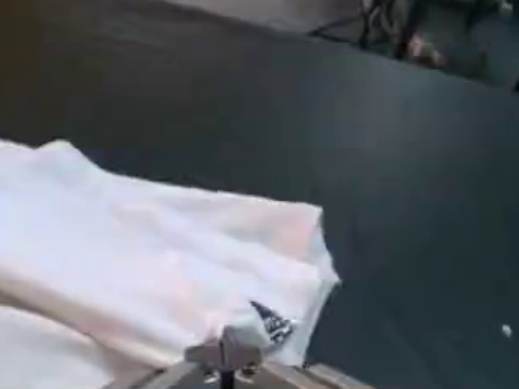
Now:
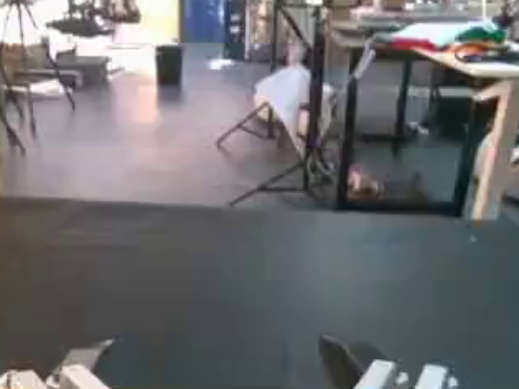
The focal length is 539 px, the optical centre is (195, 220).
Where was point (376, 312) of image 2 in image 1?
[415, 173]
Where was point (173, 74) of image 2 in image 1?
out of view
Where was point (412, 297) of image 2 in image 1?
[457, 166]
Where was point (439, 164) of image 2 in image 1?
[510, 48]
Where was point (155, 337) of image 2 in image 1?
[179, 148]
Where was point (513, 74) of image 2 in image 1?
out of view
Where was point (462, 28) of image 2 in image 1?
out of view
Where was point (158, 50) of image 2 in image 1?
out of view
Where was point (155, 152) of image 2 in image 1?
out of view
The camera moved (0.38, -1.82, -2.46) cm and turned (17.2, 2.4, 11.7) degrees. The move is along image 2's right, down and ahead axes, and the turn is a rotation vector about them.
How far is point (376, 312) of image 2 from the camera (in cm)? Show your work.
Match in image 1: (415, 173)
Lens distortion: small
With the camera's turn undone = (415, 173) rotated by (-17.2, -2.4, -11.7) degrees = (393, 293)
Shift in y = 293 − 312 = -19 px
Pixels from centre = 293 − 220 = 73 px
Depth = (focal length × move down − pixels from centre × move ahead) / shift = (539 × (-1.82) − 73 × (-2.46)) / (-19) = (-980.98 − (-179.58)) / (-19) = -801.4 / (-19) = 42.2 cm
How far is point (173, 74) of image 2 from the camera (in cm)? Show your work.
Match in image 1: out of view, so can't triangulate
Estimated depth ≈ 534.8 cm
